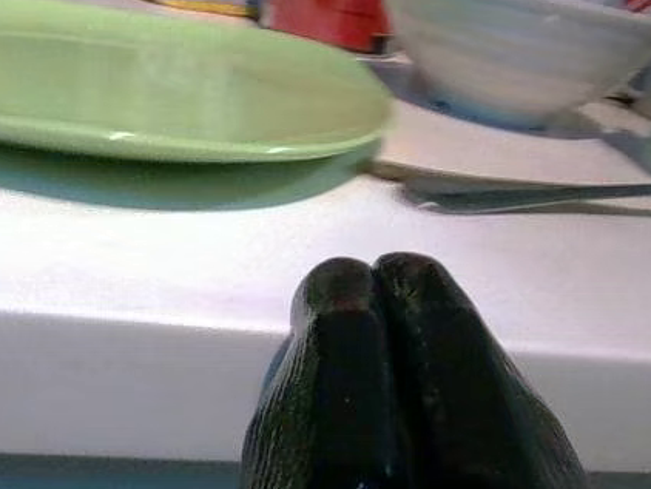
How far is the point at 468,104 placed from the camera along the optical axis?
32.4 cm

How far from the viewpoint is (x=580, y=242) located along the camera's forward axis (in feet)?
0.614

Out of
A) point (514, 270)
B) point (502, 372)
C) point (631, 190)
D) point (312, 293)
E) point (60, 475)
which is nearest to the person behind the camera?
point (502, 372)

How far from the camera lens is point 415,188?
0.201 m

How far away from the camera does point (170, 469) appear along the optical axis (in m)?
0.142

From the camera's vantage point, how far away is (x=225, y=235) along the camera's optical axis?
148 mm

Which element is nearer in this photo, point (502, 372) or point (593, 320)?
point (502, 372)

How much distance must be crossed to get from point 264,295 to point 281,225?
3.8 centimetres

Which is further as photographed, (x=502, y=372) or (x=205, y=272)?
(x=205, y=272)

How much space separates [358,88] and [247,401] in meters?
0.181

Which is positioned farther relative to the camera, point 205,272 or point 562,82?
point 562,82

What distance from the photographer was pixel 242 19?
1.661 ft

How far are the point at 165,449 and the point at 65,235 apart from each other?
0.161 ft

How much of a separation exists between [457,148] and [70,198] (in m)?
0.168

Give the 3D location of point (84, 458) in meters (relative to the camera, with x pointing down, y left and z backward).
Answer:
(0.047, 0.053, -0.137)

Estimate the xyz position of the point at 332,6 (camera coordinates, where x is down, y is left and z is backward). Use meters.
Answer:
(-0.163, -0.005, -0.429)

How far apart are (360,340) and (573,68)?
0.258 metres

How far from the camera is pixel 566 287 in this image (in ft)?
0.508

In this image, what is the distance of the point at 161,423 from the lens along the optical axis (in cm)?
12.2

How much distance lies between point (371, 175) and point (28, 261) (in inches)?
4.76

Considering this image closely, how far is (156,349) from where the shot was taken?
0.114 m

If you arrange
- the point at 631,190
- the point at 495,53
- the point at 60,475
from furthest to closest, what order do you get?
1. the point at 495,53
2. the point at 631,190
3. the point at 60,475

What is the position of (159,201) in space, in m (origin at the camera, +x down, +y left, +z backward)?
(-0.011, 0.042, -0.158)
